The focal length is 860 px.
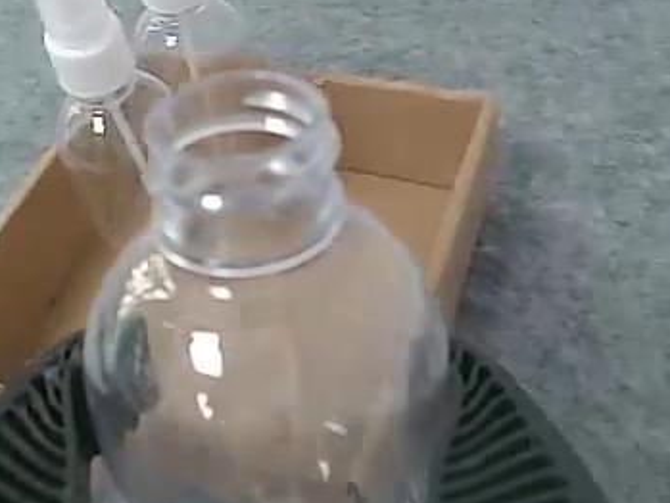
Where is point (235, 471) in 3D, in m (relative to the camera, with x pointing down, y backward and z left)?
(0.027, -0.110, 0.012)

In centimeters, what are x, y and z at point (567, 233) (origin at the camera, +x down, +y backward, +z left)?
(-0.7, -33.9, -8.9)

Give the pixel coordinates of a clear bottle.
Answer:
(262,329)

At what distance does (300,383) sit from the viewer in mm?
107

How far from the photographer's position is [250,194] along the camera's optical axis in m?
0.103

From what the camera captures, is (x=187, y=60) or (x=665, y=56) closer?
(x=187, y=60)

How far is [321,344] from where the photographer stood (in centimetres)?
10.7

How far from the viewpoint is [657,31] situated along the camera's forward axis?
0.405 m

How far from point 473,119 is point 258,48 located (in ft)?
0.487

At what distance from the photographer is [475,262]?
0.335 m

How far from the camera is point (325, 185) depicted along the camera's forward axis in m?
0.107

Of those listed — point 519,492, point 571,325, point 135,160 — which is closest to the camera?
point 519,492

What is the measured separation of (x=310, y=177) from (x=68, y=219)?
25.4 cm

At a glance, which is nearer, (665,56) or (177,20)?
(177,20)

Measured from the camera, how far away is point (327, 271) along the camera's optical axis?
0.108m

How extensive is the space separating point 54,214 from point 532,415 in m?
0.260

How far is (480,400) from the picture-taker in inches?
4.39

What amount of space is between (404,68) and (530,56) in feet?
0.192
